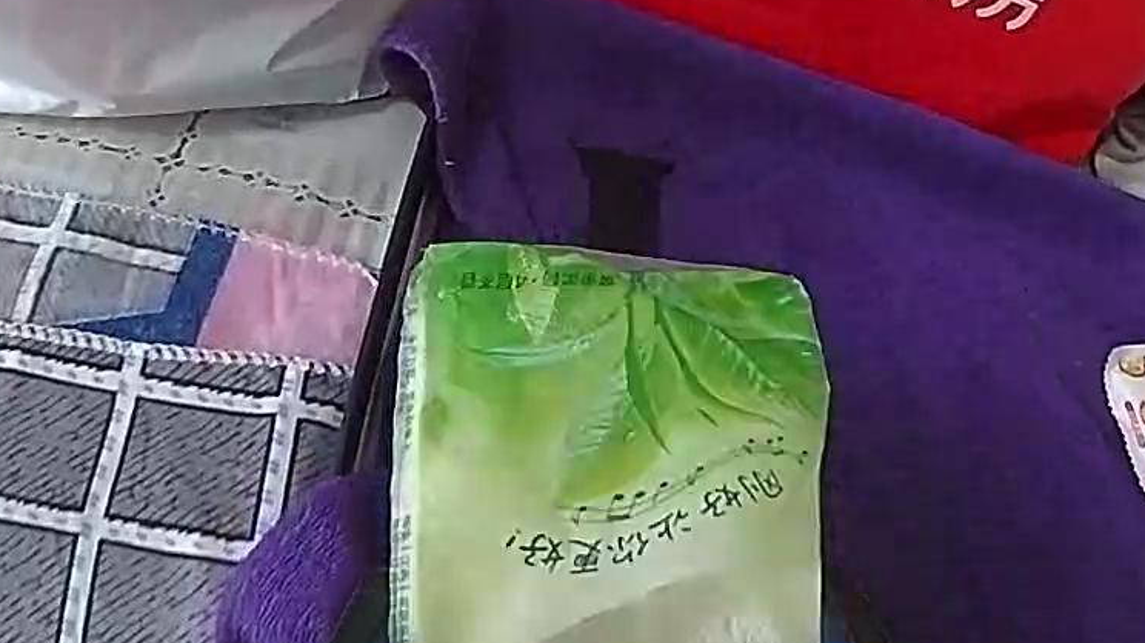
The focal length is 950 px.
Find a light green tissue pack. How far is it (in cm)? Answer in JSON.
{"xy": [610, 437], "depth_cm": 11.7}
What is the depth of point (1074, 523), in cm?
28.0
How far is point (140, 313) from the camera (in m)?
0.23
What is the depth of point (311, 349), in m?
0.24
